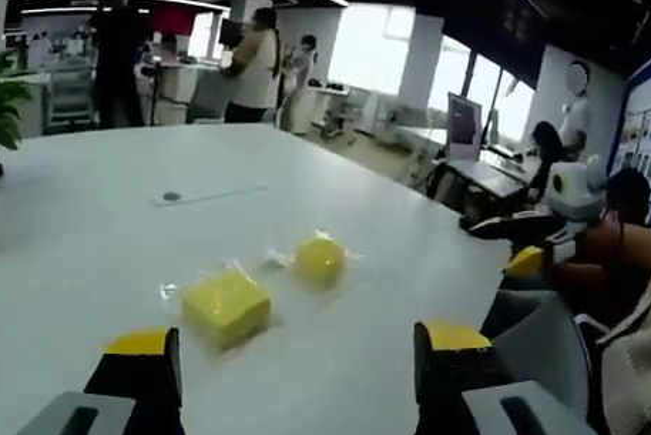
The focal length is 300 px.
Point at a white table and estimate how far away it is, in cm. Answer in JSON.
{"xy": [93, 203], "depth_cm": 51.5}
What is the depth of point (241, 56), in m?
2.063
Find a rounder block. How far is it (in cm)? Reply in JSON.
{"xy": [319, 260], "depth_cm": 45.3}
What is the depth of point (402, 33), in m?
4.744
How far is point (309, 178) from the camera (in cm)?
86.8
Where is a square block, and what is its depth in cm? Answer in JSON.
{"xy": [225, 304], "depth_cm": 32.7}
